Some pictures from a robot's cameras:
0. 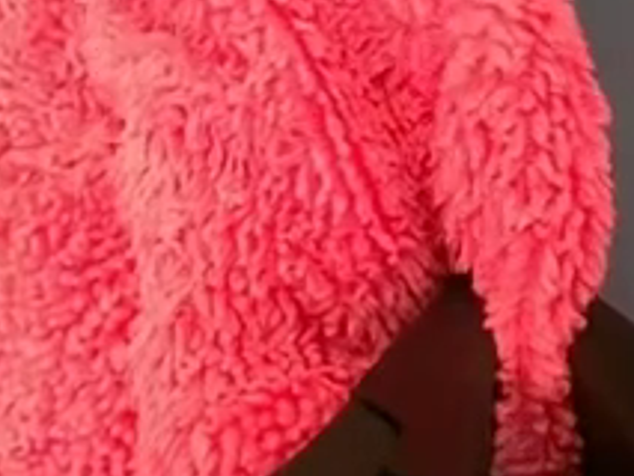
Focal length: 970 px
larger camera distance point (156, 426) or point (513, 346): Point (156, 426).
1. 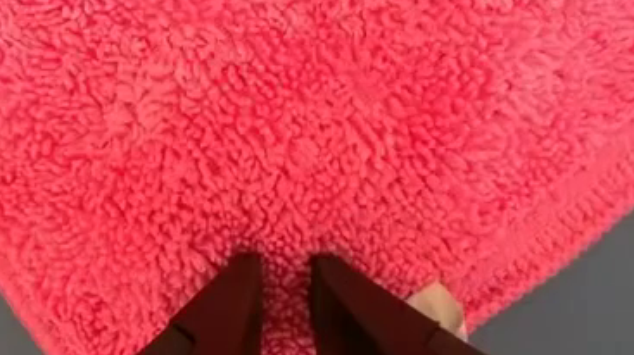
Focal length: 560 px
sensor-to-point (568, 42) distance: 10.2 cm.
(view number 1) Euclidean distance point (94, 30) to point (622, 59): 9.0 cm.
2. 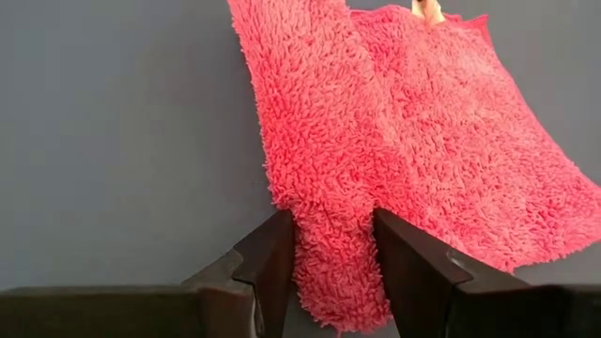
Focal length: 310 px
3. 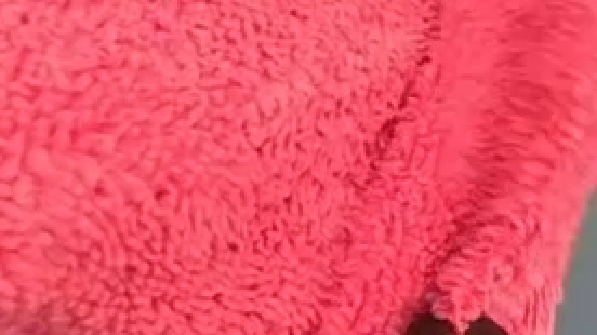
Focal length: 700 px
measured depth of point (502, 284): 11.1 cm.
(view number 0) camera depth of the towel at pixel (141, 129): 12.2 cm.
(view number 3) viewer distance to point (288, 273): 11.7 cm.
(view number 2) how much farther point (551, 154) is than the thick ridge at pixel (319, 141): 3.6 cm.
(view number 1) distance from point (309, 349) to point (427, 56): 5.5 cm.
